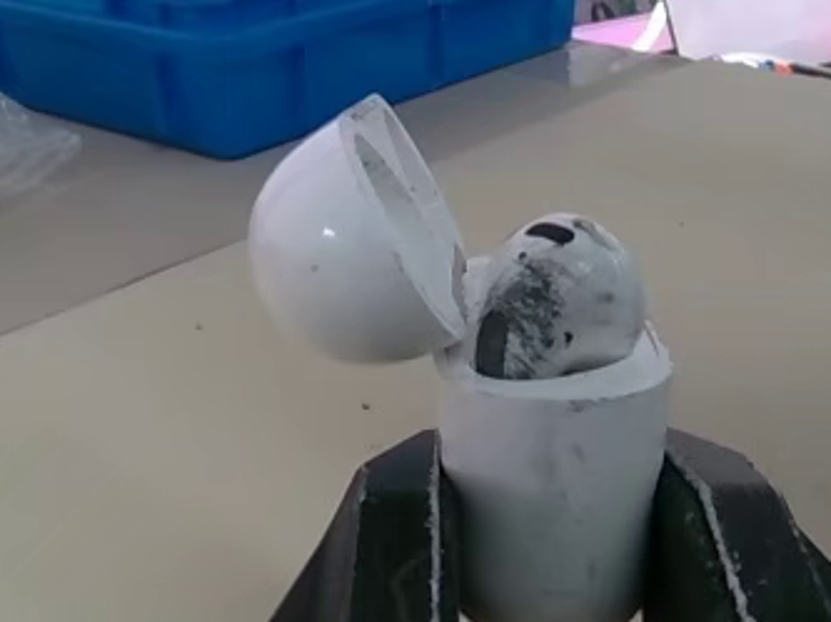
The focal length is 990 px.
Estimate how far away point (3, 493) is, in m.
0.238
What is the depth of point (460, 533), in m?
0.083
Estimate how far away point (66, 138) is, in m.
0.427
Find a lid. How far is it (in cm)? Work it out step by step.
Location: (355, 256)
Edge pixels: (295, 149), (418, 355)
Size in pixels = √((418 - 295)² + (355 - 149)²) = 240 px
True size ≈ 1.9 cm
Depth = focal length × true size / size in pixels = 990 × 1.9 / 240 = 7.8 cm
